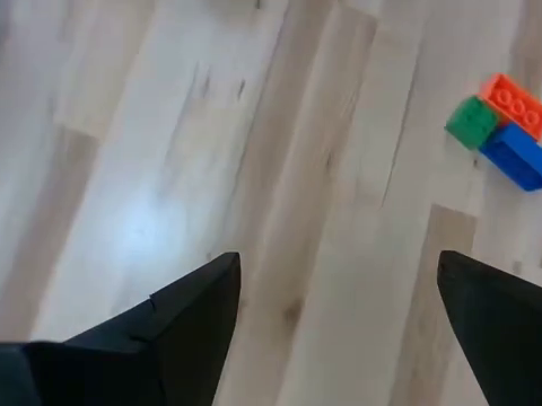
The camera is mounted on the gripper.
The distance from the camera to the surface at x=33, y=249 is 26.3 cm.
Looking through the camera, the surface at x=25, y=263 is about 26.1 cm away.
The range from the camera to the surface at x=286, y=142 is 29.3 cm.
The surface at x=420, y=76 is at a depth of 31.5 cm.
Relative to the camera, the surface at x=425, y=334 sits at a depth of 29.0 cm.
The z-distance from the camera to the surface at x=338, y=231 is 29.1 cm.
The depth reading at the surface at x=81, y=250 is 26.6 cm.
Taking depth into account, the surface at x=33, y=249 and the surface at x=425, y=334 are 30.0 cm apart.
